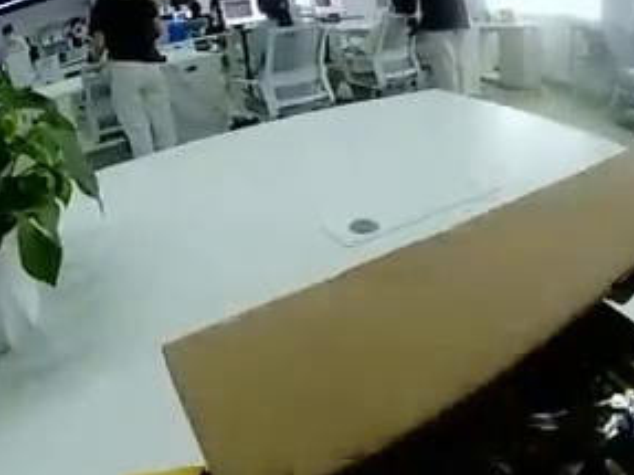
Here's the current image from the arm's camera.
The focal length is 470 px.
Of the brown cardboard shoe box at (588,445) and the spot at pixel (405,51), the one sitting further away is the spot at pixel (405,51).
From the viewpoint, the spot at pixel (493,14) is farther than the spot at pixel (151,146) by approximately 5.3 ft.
Of the spot at pixel (613,47) and the spot at pixel (305,29), the one with the larger depth is the spot at pixel (613,47).
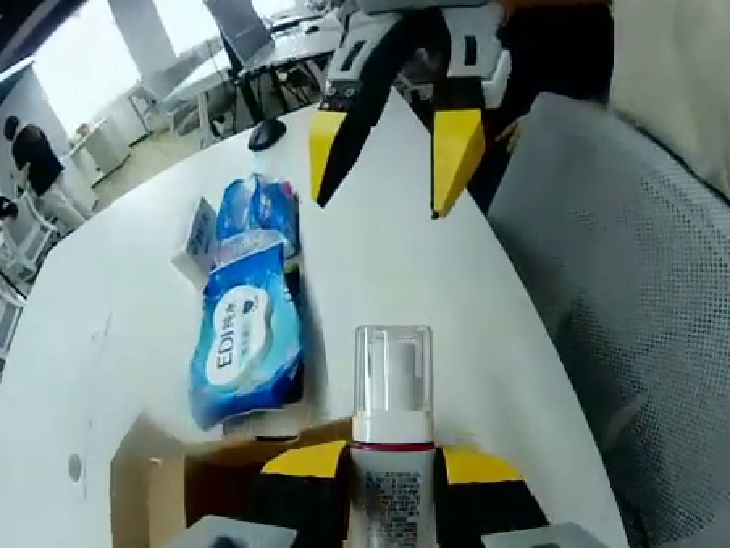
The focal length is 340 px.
Of the bench at (412,272) and the pump bottle at (391,490), the one sitting further away is the bench.
Of the spot at pixel (596,333) and the spot at pixel (461,42), the one with the larger depth is the spot at pixel (596,333).
